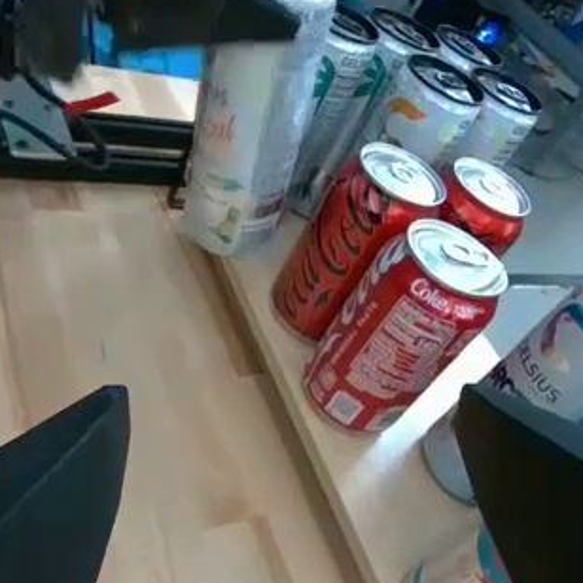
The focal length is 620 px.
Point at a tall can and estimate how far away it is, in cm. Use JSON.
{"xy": [256, 89], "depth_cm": 28.9}
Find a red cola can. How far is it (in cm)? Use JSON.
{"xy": [419, 307], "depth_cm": 29.7}
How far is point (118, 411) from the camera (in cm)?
9.9
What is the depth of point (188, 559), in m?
0.331
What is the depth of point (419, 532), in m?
0.341
